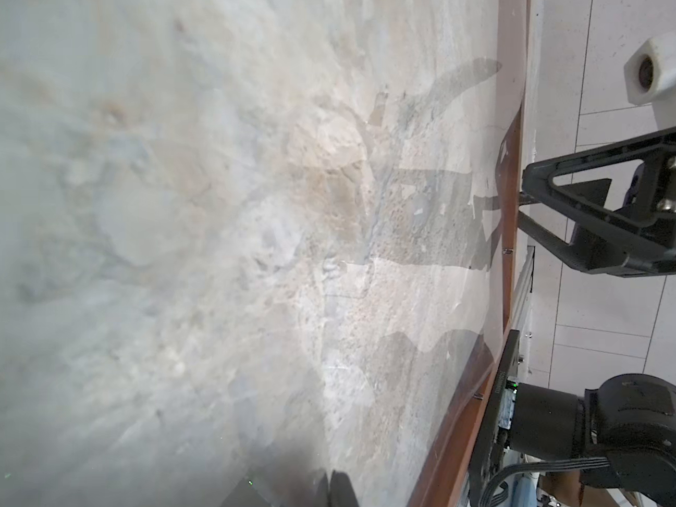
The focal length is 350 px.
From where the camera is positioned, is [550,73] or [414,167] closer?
[414,167]

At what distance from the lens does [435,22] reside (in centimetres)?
14.7

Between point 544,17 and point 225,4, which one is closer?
point 225,4

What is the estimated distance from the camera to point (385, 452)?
0.133 metres

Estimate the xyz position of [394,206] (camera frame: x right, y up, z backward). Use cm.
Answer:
(1.9, 1.5, -12.6)

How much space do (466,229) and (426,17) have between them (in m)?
0.110

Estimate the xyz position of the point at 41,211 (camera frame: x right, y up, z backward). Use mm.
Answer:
(-36, 5, -41)

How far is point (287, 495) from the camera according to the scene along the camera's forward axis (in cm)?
8.3

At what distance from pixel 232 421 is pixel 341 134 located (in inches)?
2.77

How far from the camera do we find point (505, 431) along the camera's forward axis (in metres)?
0.321

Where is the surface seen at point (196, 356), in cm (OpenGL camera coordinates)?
(-2.5, -1.7, -6.0)

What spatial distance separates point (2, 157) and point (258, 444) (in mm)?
64

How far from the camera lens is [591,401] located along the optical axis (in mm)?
313

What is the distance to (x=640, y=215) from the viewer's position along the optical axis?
211mm

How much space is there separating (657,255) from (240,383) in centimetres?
24.3

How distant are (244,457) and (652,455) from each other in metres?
0.327

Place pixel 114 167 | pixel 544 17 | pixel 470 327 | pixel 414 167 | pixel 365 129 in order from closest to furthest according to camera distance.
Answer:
pixel 114 167
pixel 365 129
pixel 414 167
pixel 470 327
pixel 544 17

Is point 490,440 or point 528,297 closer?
point 490,440

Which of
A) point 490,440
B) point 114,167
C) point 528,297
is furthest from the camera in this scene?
point 528,297

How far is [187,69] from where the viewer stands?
57 mm

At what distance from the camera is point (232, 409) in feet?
0.220

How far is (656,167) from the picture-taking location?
8.31 inches

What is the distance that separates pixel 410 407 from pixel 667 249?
16.8 cm
